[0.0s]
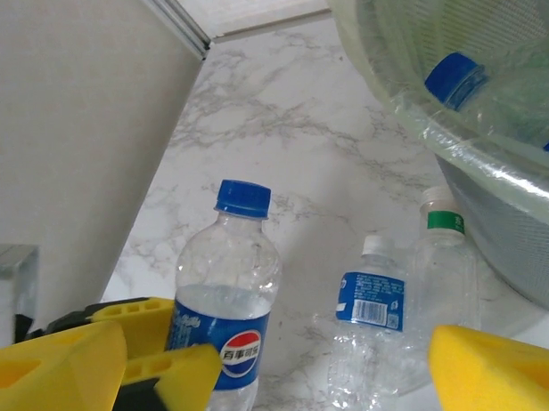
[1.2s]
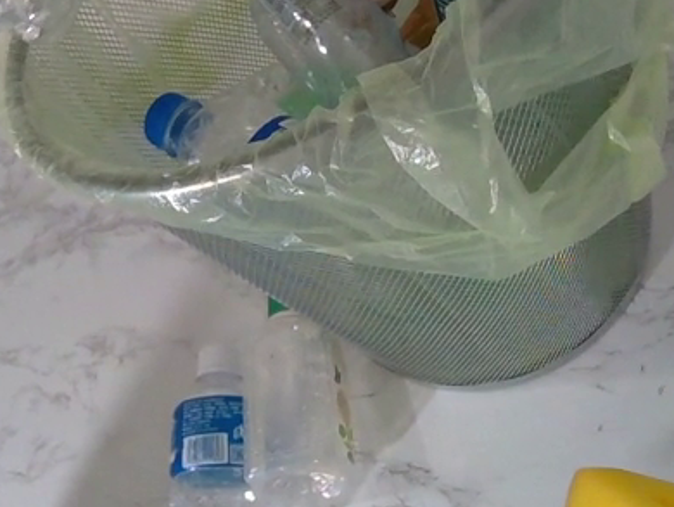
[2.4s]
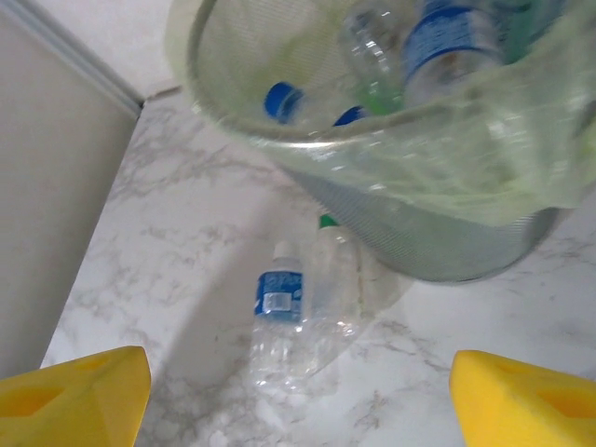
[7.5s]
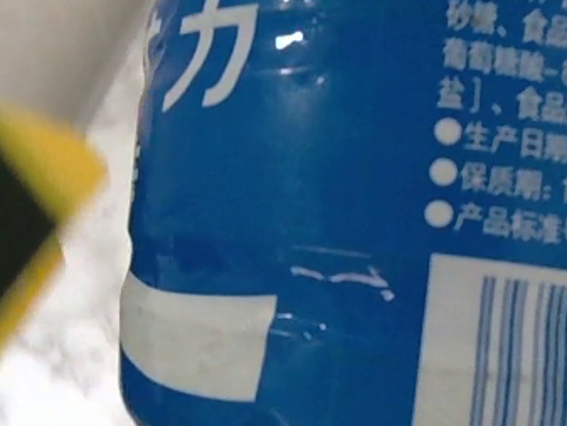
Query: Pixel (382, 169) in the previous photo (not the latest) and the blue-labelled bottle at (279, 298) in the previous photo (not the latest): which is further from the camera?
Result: the blue-labelled bottle at (279, 298) in the previous photo (not the latest)
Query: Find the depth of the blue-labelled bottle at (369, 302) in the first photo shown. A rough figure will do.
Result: 31 centimetres
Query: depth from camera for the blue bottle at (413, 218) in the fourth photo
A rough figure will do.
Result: 6 centimetres
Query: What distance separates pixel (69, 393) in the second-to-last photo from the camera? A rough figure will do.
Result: 7 centimetres
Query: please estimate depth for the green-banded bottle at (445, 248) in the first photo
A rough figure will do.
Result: 35 centimetres
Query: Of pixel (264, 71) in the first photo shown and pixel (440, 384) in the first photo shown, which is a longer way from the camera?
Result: pixel (264, 71) in the first photo shown
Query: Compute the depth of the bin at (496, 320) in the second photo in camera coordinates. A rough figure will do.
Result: 33 centimetres
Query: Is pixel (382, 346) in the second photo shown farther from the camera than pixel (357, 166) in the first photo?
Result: no
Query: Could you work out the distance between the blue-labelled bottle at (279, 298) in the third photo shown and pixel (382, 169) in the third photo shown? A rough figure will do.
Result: 26 centimetres
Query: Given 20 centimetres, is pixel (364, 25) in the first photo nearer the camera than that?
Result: yes
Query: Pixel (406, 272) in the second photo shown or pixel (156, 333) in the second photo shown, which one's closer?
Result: pixel (406, 272) in the second photo shown
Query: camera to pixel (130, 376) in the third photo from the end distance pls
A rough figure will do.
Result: 55 centimetres
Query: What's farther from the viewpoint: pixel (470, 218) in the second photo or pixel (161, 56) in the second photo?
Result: pixel (161, 56) in the second photo
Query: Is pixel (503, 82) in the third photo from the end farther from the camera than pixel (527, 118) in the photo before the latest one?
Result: yes
